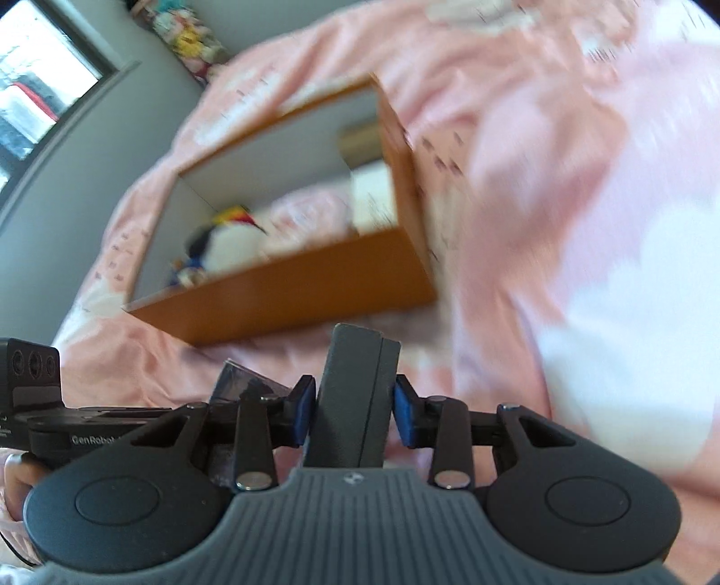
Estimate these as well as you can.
Prompt: Locate a plush toy with one point. Don't guess: give can't see it if it isn't shown.
Response: (225, 248)

Prompt: Judge whether pixel (104, 107) lies more than 250 cm away from the camera.
Response: No.

